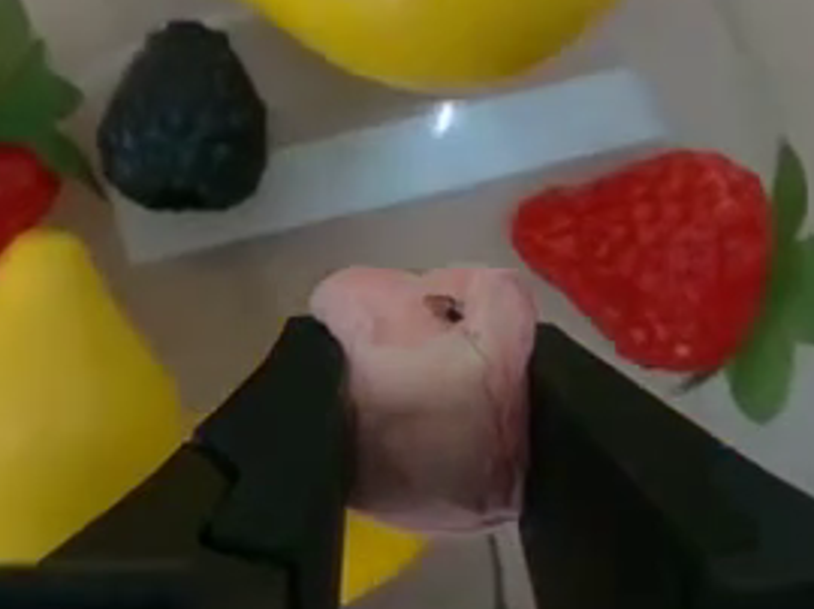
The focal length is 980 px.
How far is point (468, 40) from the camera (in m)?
0.134
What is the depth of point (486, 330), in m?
0.099
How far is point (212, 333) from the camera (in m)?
0.168
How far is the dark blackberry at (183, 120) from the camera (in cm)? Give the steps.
Physical size ≈ 2.8 cm
Edges: (183, 22), (183, 212)
Apparent size = 212 − 22 = 190 px
Distance = focal length × physical size / apparent size = 980 × 2.8 / 190 = 14.4 cm
